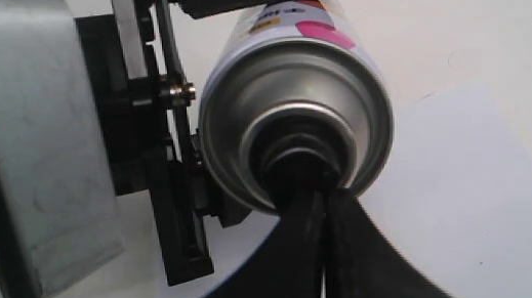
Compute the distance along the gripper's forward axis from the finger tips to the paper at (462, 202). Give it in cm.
14.6 cm.
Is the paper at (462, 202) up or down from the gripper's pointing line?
Down.
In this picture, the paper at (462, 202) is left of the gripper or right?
Right.
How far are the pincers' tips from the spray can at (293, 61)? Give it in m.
0.054 m.
